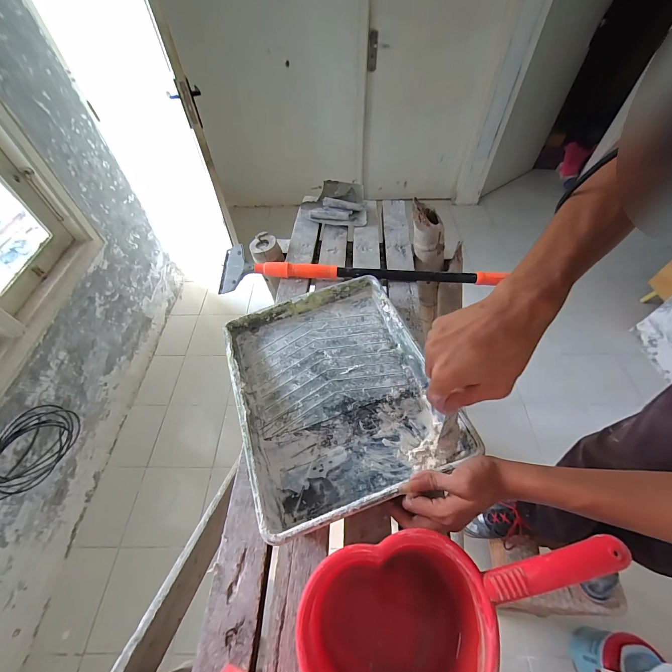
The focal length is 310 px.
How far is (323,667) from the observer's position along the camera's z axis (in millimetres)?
249

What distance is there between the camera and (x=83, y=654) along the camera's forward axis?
3.525 feet

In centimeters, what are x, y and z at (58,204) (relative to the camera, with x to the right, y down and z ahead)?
(-111.4, -52.7, 125.3)

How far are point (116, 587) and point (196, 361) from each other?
3.308ft

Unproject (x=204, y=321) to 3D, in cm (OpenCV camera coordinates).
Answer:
(-81.5, -8.9, 193.6)

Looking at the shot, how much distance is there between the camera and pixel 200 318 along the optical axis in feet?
6.354

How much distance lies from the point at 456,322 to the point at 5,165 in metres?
1.601

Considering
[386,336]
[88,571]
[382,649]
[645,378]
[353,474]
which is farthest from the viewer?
[645,378]

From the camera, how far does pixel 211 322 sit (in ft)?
6.386

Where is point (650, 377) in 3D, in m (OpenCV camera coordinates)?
(1.600, 0.211, 1.587)

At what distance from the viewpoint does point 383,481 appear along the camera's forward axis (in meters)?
0.429

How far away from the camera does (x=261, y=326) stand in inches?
21.77

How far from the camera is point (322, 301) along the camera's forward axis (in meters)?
0.562

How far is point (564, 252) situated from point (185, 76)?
1.808 meters

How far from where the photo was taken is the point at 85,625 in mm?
1115

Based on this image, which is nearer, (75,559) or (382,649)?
(382,649)

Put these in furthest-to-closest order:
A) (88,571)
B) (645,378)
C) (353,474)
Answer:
(645,378)
(88,571)
(353,474)

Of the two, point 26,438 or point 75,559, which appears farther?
point 75,559

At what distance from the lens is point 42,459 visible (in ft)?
3.581

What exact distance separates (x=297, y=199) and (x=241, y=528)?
2664 millimetres

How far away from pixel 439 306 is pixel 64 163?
1.554m

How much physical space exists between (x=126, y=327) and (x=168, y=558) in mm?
1074
